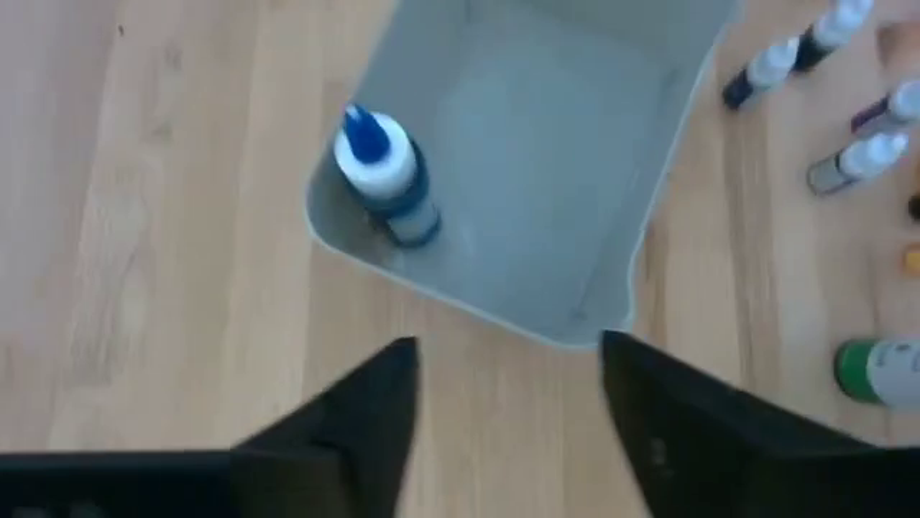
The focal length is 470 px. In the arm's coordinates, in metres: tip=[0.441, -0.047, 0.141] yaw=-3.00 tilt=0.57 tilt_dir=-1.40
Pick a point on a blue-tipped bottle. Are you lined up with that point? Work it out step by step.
Blue-tipped bottle: pixel (378, 156)
Where the gripper would land: (490, 358)
Gap right in the image ≈ -0.042 m
Gap up in the image ≈ 0.070 m
Image right, in the arm's axes = (cos(yaw), sin(yaw)) = (cos(-3.00), sin(-3.00)) = (-0.990, -0.141)
Image up, in the arm's axes = (-sin(yaw), cos(yaw)) = (0.141, -0.990)
Move = gap right × image right + gap up × image up = -0.042 × (-0.990, -0.141) + 0.070 × (0.141, -0.990) = (0.051, -0.063) m
Goal = tip + move = (0.441, -0.047) + (0.051, -0.063) = (0.492, -0.110) m
Length of the move = √(0.051² + (-0.063)²) = 0.081 m
Lined up (within 0.02 m)? 0.081 ≥ 0.02, so no
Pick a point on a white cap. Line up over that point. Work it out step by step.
White cap: pixel (771, 65)
Where the gripper would land: (490, 358)
Gap right in the image ≈ 0.146 m
Gap up in the image ≈ 0.145 m
Image right, in the arm's axes = (cos(yaw), sin(yaw)) = (cos(-3.00), sin(-3.00)) = (-0.990, -0.141)
Image up, in the arm's axes = (-sin(yaw), cos(yaw)) = (0.141, -0.990)
Move = gap right × image right + gap up × image up = 0.146 × (-0.990, -0.141) + 0.145 × (0.141, -0.990) = (-0.124, -0.164) m
Goal = tip + move = (0.441, -0.047) + (-0.124, -0.164) = (0.317, -0.211) m
Length of the move = √((-0.124)² + (-0.164)²) = 0.206 m
Lined up to begin with (within 0.02 m)? 0.206 ≥ 0.02, so no
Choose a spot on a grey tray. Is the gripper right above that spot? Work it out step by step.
Grey tray: pixel (535, 88)
Where the gripper would land: (490, 358)
Gap right in the image ≈ 0.029 m
Gap up in the image ≈ 0.155 m
Image right, in the arm's axes = (cos(yaw), sin(yaw)) = (cos(-3.00), sin(-3.00)) = (-0.990, -0.141)
Image up, in the arm's axes = (-sin(yaw), cos(yaw)) = (0.141, -0.990)
Move = gap right × image right + gap up × image up = 0.029 × (-0.990, -0.141) + 0.155 × (0.141, -0.990) = (-0.007, -0.158) m
Goal = tip + move = (0.441, -0.047) + (-0.007, -0.158) = (0.434, -0.205) m
Length of the move = √((-0.007)² + (-0.158)²) = 0.158 m
Lined up (within 0.02 m)? 0.158 ≥ 0.02, so no
